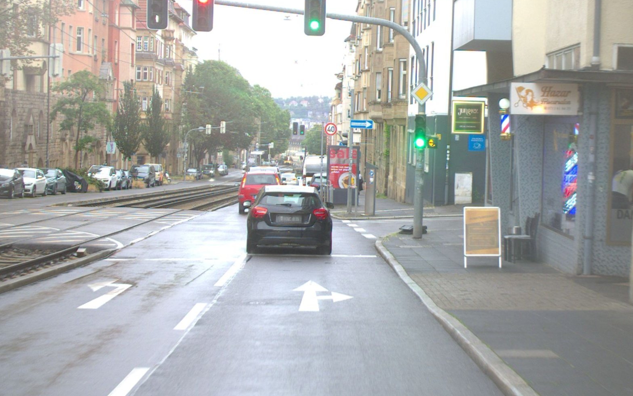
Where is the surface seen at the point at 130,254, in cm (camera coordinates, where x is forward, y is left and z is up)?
(2858, 383, -116)

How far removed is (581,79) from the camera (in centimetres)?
2079

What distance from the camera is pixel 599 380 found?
1035 centimetres

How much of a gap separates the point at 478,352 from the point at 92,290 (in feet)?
28.2

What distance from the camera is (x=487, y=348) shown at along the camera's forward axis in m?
12.4

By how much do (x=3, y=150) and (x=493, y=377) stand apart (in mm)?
71486

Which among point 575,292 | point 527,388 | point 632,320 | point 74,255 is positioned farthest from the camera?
point 74,255

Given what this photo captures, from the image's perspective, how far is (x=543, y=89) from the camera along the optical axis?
21.7 meters

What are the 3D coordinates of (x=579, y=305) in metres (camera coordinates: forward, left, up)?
(17.31, -3.30, -1.34)

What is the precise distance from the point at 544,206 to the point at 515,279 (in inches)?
168

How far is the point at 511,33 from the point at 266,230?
6.27 m

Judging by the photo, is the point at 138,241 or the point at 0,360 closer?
the point at 0,360

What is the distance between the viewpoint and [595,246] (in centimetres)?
2171

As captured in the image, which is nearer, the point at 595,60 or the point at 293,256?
the point at 595,60

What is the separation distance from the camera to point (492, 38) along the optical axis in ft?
84.4

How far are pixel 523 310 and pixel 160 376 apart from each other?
680 centimetres

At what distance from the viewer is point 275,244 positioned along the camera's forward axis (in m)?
27.8

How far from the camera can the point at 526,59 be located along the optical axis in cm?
2556

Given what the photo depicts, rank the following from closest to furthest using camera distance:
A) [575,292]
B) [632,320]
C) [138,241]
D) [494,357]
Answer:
1. [494,357]
2. [632,320]
3. [575,292]
4. [138,241]

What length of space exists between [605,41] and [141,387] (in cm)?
1298

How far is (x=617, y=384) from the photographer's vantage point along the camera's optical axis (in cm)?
1020

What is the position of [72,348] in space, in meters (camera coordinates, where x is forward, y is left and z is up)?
(12.97, 2.28, -1.40)

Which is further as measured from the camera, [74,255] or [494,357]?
[74,255]
